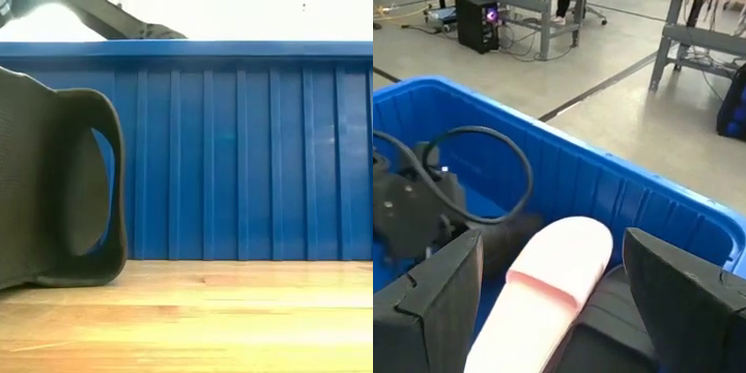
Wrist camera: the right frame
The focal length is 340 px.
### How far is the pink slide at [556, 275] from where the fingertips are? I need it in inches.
11.5 inches

